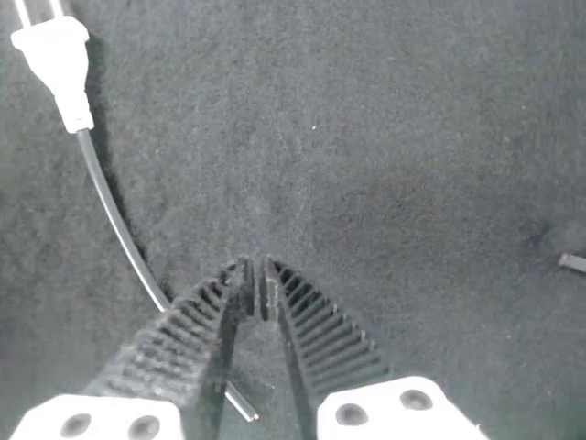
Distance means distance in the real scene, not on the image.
How far off is point <252, 344> from point <358, 112>? -> 9.6 cm
Depth estimate for the loose two-prong plug near <53, 56>, please. -> 15.1 cm
Where along the depth axis is point <251, 126>, counting from the camera? -> 15.6 cm
Find the distance between point <502, 246> and the camera. -> 15.2 cm
